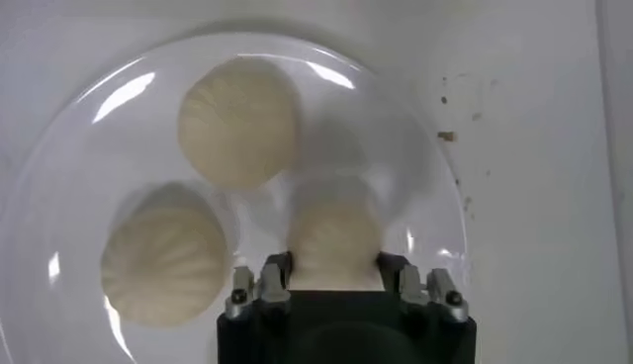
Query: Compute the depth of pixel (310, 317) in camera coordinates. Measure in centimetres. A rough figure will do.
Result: Measured from the camera, pixel (310, 317) is 14 centimetres away.
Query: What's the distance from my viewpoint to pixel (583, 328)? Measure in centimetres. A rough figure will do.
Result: Along the camera's viewing axis, pixel (583, 328) is 28 centimetres out.
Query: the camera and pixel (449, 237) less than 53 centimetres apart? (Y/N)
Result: Y
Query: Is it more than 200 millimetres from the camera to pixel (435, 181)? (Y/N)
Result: Y
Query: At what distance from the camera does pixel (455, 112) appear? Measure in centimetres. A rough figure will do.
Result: Seen from the camera, pixel (455, 112) lies at a depth of 26 centimetres.
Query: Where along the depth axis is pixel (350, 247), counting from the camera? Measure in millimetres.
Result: Pixel (350, 247) has a depth from the camera of 231 millimetres.
